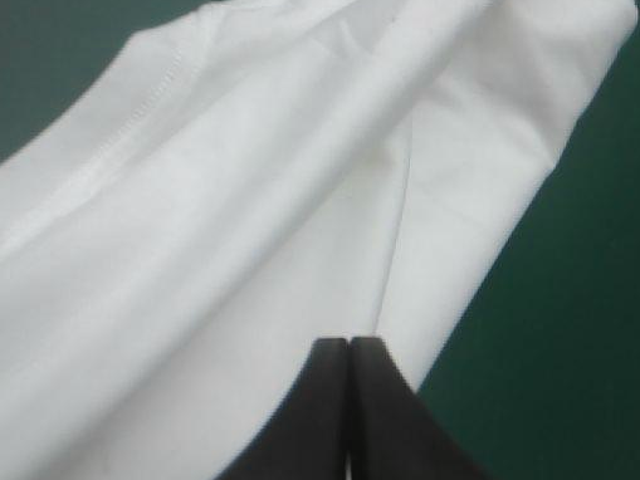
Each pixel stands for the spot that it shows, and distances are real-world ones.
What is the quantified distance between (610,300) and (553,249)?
0.039 m

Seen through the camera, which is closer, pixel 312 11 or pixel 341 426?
pixel 341 426

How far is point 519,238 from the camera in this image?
11.02 inches

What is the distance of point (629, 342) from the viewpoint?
292 mm

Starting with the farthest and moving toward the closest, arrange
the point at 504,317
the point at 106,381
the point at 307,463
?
the point at 504,317
the point at 106,381
the point at 307,463

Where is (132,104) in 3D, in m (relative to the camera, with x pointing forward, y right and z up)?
(0.222, -0.066, 0.048)

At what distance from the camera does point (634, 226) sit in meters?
0.309

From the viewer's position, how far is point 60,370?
0.186m

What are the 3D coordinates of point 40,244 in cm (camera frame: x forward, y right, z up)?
(19.5, -8.5, -0.1)

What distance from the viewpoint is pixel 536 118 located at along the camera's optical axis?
0.956ft

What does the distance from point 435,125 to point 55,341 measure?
174 millimetres

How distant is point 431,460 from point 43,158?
0.579 ft

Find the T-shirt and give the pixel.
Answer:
(263, 200)

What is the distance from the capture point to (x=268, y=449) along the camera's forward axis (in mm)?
80

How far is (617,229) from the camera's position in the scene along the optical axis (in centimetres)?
30.4

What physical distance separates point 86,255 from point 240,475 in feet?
0.462

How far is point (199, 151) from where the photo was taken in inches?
8.61

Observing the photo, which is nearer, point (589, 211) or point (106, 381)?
point (106, 381)
